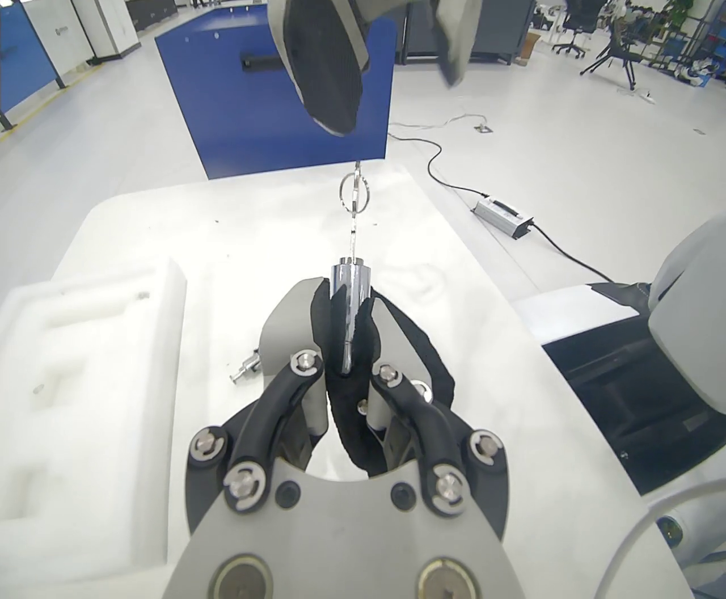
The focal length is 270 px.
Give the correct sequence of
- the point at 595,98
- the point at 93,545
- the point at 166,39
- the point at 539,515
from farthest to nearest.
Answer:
the point at 595,98
the point at 166,39
the point at 539,515
the point at 93,545

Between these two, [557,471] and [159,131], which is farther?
[159,131]

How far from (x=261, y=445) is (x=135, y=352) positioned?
0.847ft

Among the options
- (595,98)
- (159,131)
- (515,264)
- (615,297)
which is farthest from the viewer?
(595,98)

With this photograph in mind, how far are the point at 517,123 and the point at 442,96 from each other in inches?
32.92

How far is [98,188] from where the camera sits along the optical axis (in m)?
1.624

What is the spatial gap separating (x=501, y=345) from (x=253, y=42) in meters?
0.596

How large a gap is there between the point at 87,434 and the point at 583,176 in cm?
257.0

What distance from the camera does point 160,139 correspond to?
2023 millimetres

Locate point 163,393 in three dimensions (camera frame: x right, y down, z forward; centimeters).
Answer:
(-17.5, 8.4, 25.2)

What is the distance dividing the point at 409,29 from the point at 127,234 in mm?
4254

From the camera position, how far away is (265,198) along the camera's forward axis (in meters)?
0.474

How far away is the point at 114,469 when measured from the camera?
18.7 centimetres

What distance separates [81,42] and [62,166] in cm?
395.3

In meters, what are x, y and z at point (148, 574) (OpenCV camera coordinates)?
(-0.144, 0.196, 0.175)

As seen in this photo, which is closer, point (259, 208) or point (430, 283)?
point (430, 283)

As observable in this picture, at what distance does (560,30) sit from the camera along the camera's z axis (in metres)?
4.172

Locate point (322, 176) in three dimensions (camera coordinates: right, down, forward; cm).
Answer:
(-4.7, -24.7, 51.8)

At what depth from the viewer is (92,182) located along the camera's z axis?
1.663m

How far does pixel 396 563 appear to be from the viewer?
49 millimetres

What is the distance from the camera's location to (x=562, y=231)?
4.560 ft

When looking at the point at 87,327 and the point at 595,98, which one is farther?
the point at 595,98

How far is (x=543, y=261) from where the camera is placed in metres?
1.247
